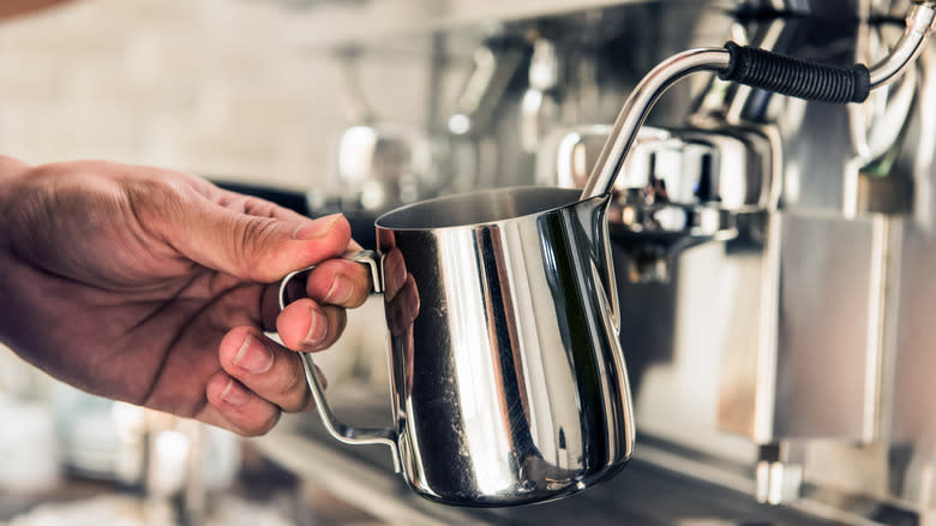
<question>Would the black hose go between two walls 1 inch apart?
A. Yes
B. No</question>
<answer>A. Yes</answer>
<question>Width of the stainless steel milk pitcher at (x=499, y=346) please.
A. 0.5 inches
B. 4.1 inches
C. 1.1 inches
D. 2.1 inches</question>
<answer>B. 4.1 inches</answer>
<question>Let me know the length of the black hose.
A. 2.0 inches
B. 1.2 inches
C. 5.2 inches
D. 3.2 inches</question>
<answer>A. 2.0 inches</answer>
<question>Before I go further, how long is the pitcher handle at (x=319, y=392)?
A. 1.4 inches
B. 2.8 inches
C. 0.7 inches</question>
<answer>B. 2.8 inches</answer>
